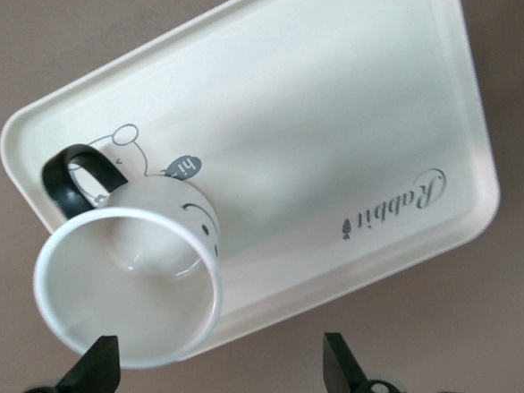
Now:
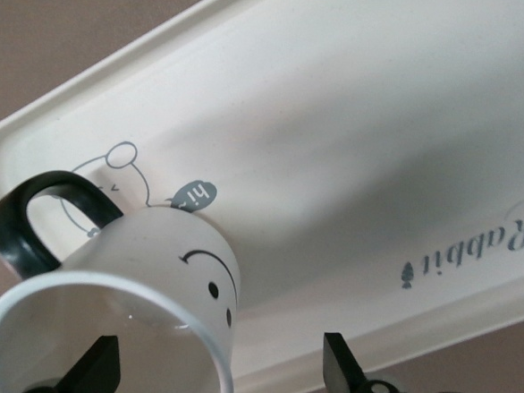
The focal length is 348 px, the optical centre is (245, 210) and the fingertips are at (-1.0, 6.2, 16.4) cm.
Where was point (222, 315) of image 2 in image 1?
[212, 247]
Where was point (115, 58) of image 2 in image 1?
[124, 58]
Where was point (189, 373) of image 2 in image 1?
[182, 306]
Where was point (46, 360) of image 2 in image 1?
[80, 294]
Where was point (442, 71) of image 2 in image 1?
[366, 75]
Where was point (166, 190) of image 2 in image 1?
[161, 163]
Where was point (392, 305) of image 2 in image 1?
[335, 253]
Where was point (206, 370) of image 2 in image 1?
[197, 297]
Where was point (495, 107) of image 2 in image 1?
[404, 103]
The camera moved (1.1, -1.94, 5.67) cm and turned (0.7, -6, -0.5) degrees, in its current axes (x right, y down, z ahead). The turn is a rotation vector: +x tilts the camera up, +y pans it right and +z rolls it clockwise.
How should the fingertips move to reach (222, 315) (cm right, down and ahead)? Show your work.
Same point in image 1: (212, 247)
Lens distortion: small
Without the rotation = (212, 247) rotated by (-0.7, 6, 0.5) degrees = (248, 251)
Disparity in y = 251 − 315 = -64 px
Pixels from centre = 251 − 210 = 41 px
Depth = (focal length × move down − pixels from centre × move ahead) ÷ disparity = (348 × (-1.94) − 41 × 5.67) ÷ (-64) = (-675.12 − 232.47) ÷ (-64) = -907.59 ÷ (-64) = 14.2 cm
Right of the camera = (x − centre x) × depth ÷ focal length = (222 − 245) × 14.2 ÷ 348 = -0.9 cm
Down from the camera = (y − centre y) × depth ÷ focal length = (315 − 210) × 14.2 ÷ 348 = 4.3 cm
Offset = (right, down, depth) − fingertips = (-0.9, 4.3, 14.2) − (-1.0, 6.2, 16.4) = (0.1, -1.9, -2.2) cm
Between the fingers? no
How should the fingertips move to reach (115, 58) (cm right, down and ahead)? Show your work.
Same point in image 1: (124, 58)
Lens distortion: small
Without the rotation = (124, 58) rotated by (-0.7, 6, 0.5) degrees = (165, 67)
Disparity in x = 165 − 115 = 50 px
Pixels from centre = 165 − 245 = -80 px
Depth = (focal length × move right − pixels from centre × move ahead) ÷ disparity = (348 × 1.1 − (-80) × 5.67) ÷ 50 = (382.8 − (-453.6)) ÷ 50 = 836.4 ÷ 50 = 16.7 cm
Right of the camera = (x − centre x) × depth ÷ focal length = (115 − 245) × 16.7 ÷ 348 = -6.2 cm
Down from the camera = (y − centre y) × depth ÷ focal length = (58 − 210) × 16.7 ÷ 348 = -7.3 cm
Offset = (right, down, depth) − fingertips = (-6.2, -7.3, 16.7) − (-1.0, 6.2, 16.4) = (-5.2, -13.5, 0.3) cm
Between the fingers? no
